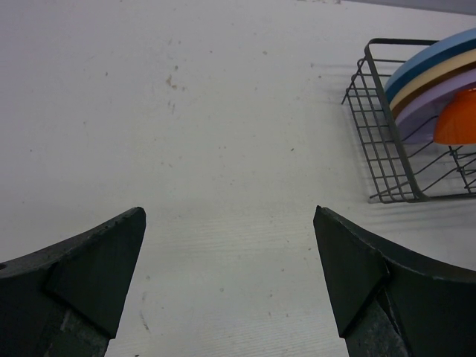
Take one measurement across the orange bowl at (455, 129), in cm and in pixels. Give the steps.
Physical size: about 6.5 cm
Edges: (454, 96), (454, 144)
Size in pixels = 144 - 96 = 48 px
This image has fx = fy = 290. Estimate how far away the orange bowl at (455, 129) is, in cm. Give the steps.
Depth = focal length * physical size / size in pixels = 290 * 6.5 / 48 = 39.3 cm
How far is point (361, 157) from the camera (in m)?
0.481
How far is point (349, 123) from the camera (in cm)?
50.1
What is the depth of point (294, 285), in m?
0.387
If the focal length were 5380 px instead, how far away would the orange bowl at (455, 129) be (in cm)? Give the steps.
Depth = focal length * physical size / size in pixels = 5380 * 6.5 / 48 = 728.5 cm
